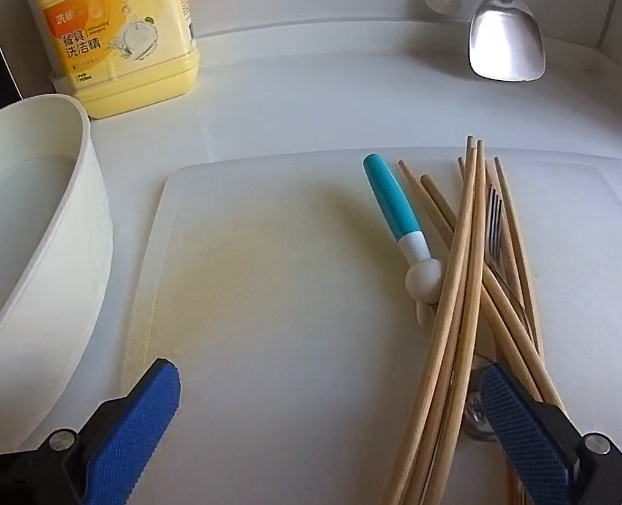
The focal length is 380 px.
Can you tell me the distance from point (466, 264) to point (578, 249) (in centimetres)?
9.5

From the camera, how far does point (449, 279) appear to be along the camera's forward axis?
0.523 ft

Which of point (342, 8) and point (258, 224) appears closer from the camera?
point (258, 224)

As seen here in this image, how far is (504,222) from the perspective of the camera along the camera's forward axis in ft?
0.641

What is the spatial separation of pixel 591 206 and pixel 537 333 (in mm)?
131

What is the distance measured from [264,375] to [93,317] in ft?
0.336

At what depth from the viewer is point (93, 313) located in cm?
18.0

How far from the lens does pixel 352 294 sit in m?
0.183

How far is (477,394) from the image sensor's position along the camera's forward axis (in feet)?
0.456

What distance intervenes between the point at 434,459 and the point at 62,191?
0.286 m

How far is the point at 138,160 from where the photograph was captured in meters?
0.281

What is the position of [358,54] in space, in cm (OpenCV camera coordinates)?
(5.1, -22.3, 38.0)

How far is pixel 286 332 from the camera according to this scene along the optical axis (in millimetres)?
173

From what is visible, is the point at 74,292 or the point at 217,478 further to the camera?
the point at 74,292

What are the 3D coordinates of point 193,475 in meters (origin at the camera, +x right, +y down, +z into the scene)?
(-0.051, 0.094, 0.134)

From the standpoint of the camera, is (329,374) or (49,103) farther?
(49,103)

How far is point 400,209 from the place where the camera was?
185 mm

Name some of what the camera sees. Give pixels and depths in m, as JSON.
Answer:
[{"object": "white countertop", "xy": [331, 106], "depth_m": 0.309}, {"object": "teal handle", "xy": [392, 204], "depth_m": 0.187}, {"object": "white cutting board", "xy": [282, 338], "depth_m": 0.171}, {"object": "steel spatula", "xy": [505, 38], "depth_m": 0.304}, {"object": "yellow dish soap bottle", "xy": [117, 14], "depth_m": 0.250}]
